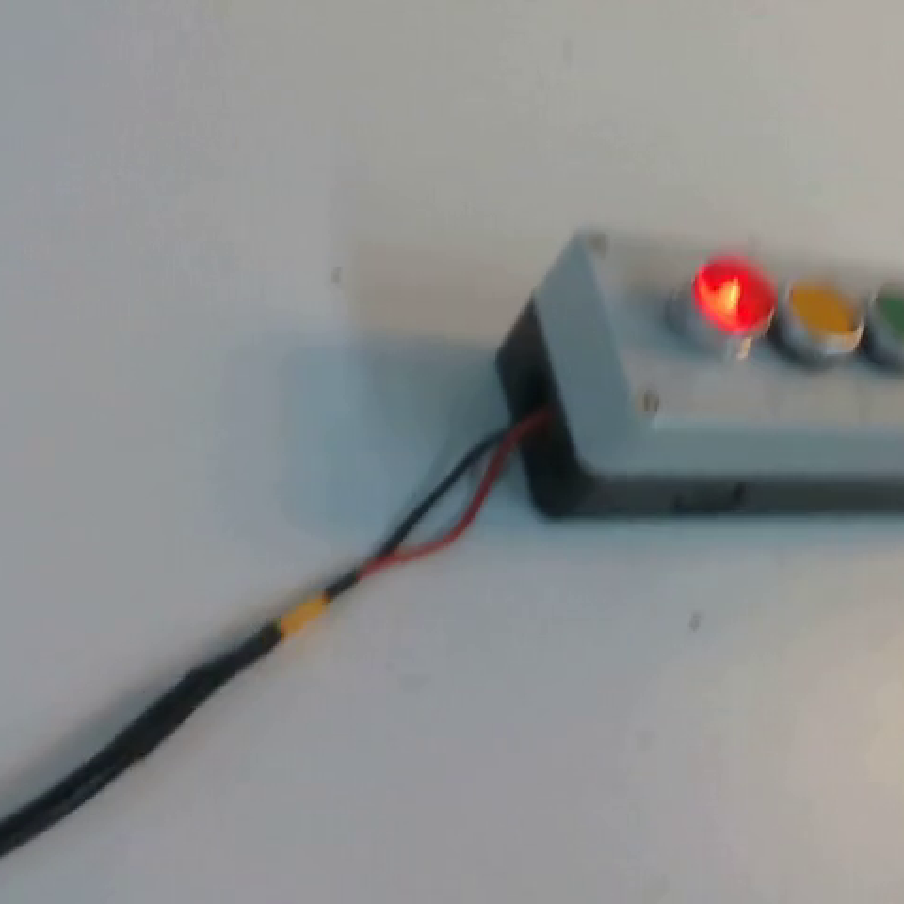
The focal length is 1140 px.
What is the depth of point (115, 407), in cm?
30.8
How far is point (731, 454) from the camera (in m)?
0.32
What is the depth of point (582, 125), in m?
0.44
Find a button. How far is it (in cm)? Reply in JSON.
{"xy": [816, 328], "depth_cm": 32.4}
